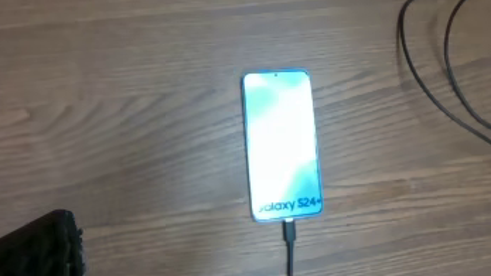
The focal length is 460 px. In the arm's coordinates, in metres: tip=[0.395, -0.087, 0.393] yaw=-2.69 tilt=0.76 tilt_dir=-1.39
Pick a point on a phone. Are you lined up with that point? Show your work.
Phone: pixel (278, 98)
Where the gripper would land if lowered straight down: (205, 207)
Gap right in the picture ≈ 0.071 m
Gap up in the picture ≈ 0.116 m
Picture right, in the arm's axes = (cos(yaw), sin(yaw)) = (cos(-2.69), sin(-2.69)) = (-0.900, -0.436)
Picture up, in the arm's axes = (-sin(yaw), cos(yaw)) = (0.436, -0.900)
Move = gap right × picture right + gap up × picture up = 0.071 × (-0.900, -0.436) + 0.116 × (0.436, -0.900) = (-0.013, -0.135) m
Goal = tip + move = (0.395, -0.087) + (-0.013, -0.135) = (0.382, -0.222) m
Distance to move = √((-0.013)² + (-0.135)²) = 0.136 m
Lined up (within 0.02 m)? 0.136 ≥ 0.02, so no
